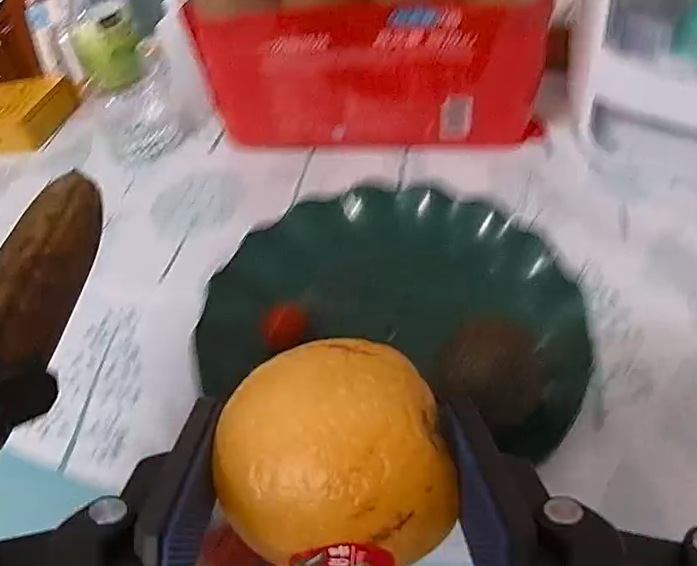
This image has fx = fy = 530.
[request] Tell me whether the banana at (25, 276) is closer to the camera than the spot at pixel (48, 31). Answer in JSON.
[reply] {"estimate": true}
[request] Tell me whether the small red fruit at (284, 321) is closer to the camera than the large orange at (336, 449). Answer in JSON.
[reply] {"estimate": false}
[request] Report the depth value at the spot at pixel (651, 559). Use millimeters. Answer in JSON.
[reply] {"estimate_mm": 67}
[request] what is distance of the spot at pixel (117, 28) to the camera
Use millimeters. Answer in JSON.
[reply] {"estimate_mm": 492}
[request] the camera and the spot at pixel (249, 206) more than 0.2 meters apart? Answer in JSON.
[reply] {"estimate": true}
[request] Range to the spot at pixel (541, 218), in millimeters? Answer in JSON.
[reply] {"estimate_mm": 381}
